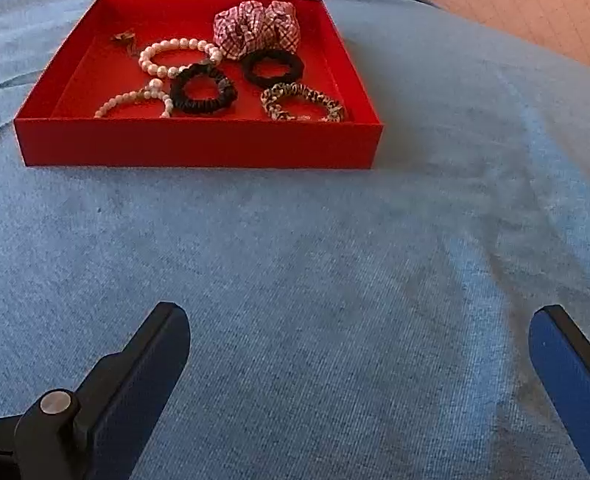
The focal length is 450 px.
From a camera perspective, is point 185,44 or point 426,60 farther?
point 426,60

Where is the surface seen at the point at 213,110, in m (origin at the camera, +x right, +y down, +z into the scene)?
(-0.059, -0.090, 0.311)

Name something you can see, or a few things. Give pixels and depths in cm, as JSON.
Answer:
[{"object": "red tray", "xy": [197, 149], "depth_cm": 26.7}, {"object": "blue cloth", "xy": [367, 276], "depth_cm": 23.2}]

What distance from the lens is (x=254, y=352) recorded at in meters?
0.197

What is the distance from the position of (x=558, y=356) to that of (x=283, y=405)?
12.0 cm

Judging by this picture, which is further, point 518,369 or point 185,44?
point 185,44

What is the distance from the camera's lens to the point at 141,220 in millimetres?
242

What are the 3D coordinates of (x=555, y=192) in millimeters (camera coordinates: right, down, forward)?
(195, -32, 299)

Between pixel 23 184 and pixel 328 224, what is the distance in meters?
0.192

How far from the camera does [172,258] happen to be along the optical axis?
22.8 cm

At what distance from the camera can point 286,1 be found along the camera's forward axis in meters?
0.419

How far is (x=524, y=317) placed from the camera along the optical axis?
213mm

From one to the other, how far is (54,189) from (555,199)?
34.2cm

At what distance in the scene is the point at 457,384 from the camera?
187mm

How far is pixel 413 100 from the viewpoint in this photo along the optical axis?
0.368 metres

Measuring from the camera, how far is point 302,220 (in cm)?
25.6

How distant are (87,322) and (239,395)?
80 mm

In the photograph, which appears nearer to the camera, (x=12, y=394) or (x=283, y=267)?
(x=12, y=394)
